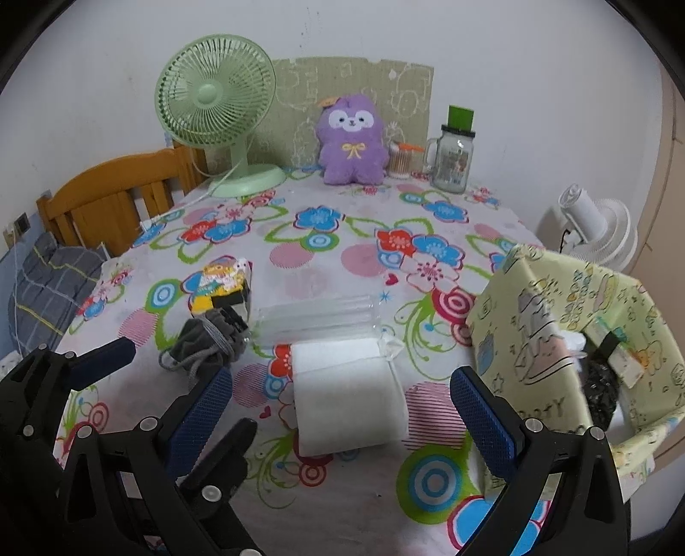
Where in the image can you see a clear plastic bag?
(314, 322)

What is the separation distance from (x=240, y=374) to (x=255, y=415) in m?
0.039

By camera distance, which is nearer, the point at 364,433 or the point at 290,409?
the point at 364,433

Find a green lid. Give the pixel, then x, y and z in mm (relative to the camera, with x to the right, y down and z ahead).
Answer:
(461,117), at (237, -344, 393)

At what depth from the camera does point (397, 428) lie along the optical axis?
15.0 cm

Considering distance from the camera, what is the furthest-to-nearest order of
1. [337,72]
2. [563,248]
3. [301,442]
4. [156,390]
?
[563,248], [337,72], [156,390], [301,442]

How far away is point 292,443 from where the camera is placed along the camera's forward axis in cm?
15.6

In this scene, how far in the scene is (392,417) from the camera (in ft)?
0.501

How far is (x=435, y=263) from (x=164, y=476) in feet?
1.040

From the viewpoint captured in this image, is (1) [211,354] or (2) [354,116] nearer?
(1) [211,354]

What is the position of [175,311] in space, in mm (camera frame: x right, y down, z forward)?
(-176, 19, 242)

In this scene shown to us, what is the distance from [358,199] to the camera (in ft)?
1.456

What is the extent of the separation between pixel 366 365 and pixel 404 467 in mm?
77

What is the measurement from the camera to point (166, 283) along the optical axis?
0.273m

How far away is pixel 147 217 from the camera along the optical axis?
665 mm

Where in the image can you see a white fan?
(595, 226)

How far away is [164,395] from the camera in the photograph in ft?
0.563

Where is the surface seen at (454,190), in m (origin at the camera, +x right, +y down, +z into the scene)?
(0.237, -0.215, 0.486)

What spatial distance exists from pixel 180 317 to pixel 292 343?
0.133 metres

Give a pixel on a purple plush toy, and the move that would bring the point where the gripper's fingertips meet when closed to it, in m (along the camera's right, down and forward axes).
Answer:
[351,139], offset (0.021, -0.336, 0.323)

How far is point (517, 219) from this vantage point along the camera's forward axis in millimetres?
433

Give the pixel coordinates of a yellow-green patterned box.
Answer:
(569, 324)

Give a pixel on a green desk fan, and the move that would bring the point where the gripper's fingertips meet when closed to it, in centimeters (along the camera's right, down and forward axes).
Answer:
(218,107), offset (-19.8, -33.8, 18.5)
